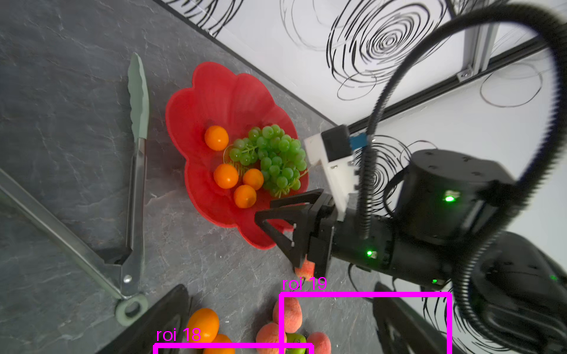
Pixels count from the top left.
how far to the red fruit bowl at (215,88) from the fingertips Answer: 270 mm
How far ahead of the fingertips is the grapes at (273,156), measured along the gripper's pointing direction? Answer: 261 mm
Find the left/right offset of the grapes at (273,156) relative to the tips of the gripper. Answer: left: 10 mm
